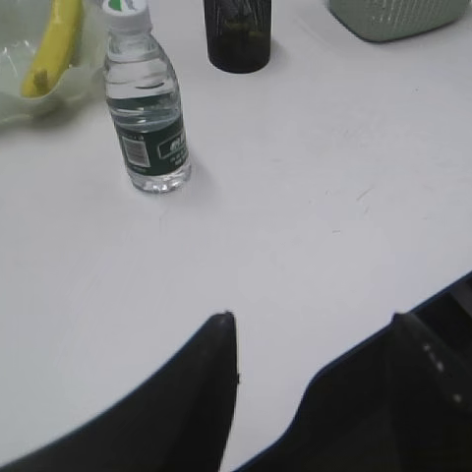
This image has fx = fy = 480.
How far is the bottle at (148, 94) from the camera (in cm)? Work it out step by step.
Real size ≈ 5.7 cm
Endpoints: (106, 100), (179, 90)
Apparent size = √((179 - 106)² + (100 - 90)²) = 74 px
Distance = focal length × real size / apparent size = 480 × 5.7 / 74 = 37.0 cm
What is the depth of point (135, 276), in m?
0.40
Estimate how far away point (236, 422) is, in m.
0.33
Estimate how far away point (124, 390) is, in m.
0.34
